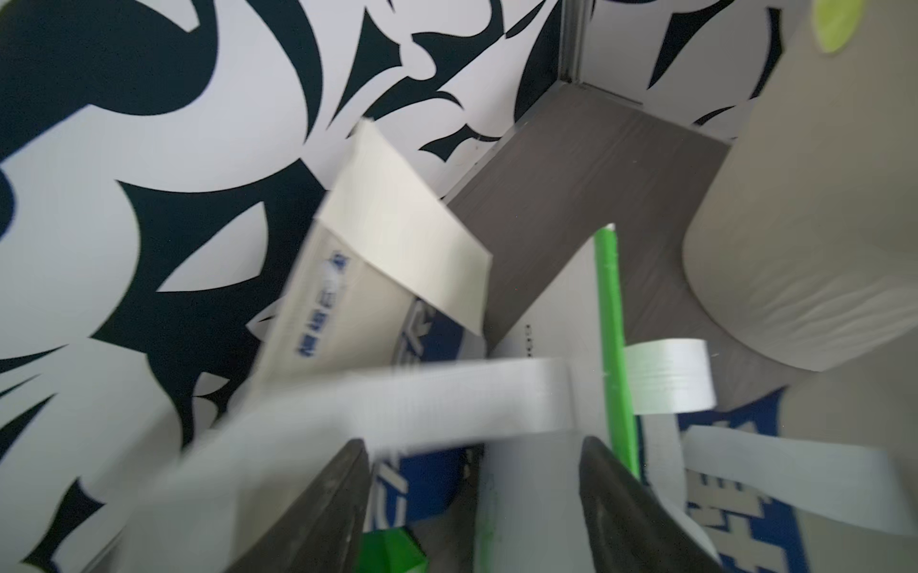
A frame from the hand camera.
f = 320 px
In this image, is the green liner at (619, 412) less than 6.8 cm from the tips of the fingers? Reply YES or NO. YES.
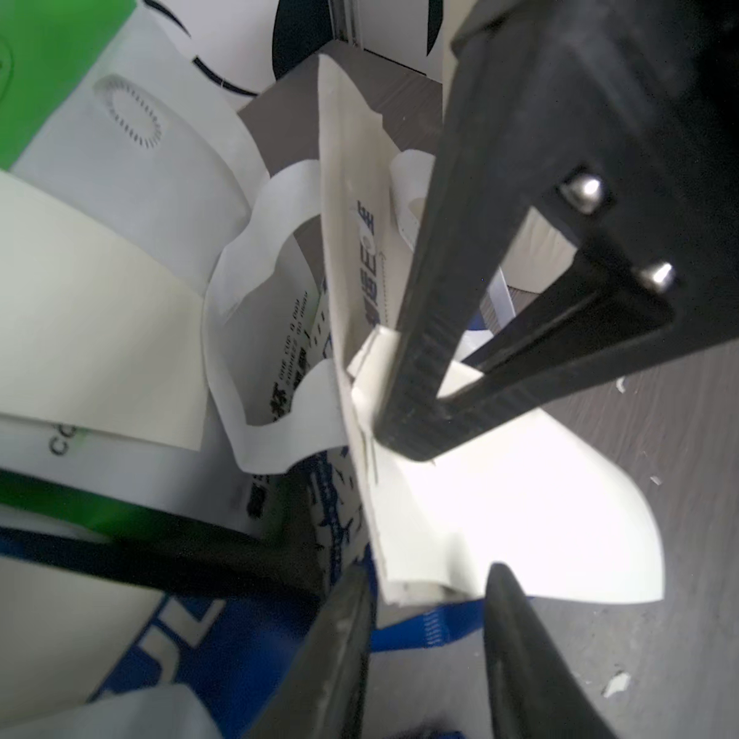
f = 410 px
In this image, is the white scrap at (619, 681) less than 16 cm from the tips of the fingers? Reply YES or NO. NO.
